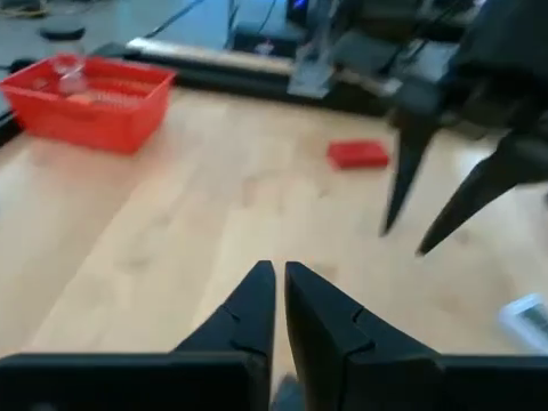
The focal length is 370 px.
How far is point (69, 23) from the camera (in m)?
0.390
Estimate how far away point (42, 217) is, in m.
0.308
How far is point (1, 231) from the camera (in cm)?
29.2
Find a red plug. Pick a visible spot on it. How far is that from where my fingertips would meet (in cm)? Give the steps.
Where the fingertips would meet: pixel (278, 274), depth ≈ 11.0 cm
Red plug: pixel (359, 153), depth ≈ 40.2 cm
Ahead = object depth - fingertip depth = 40.2 - 11.0 = 29.2 cm
Right of the fingertips ≈ 11.5 cm
Down from the fingertips ≈ -8.0 cm
Straight-line distance = √(ahead² + right² + down²) = √(29.2² + 11.5² + (-8.0)²) = 32.4 cm
